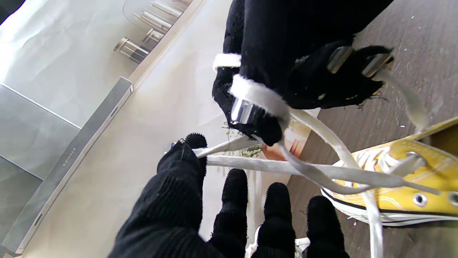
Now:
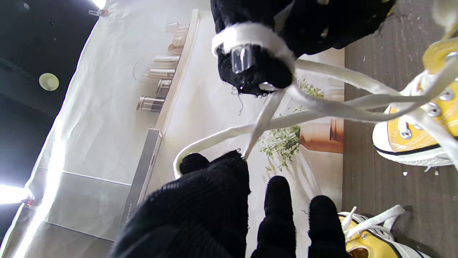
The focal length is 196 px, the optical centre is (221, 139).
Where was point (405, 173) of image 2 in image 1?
hidden
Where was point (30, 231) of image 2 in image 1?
out of view
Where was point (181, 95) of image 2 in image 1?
[168, 57]
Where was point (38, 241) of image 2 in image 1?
out of view
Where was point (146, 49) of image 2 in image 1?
out of view
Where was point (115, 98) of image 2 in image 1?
[92, 25]
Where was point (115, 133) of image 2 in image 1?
[79, 65]
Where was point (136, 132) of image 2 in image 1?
[104, 74]
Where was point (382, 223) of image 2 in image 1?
[299, 244]
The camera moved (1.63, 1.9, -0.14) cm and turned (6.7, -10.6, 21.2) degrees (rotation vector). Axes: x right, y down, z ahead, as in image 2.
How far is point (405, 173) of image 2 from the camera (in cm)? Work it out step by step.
Match in image 1: hidden, so can't triangulate
Depth by eye ≈ 22.2 cm
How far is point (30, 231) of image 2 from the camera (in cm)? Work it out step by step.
Match in image 1: out of view, so can't triangulate
Depth by eye ≈ 64.3 cm
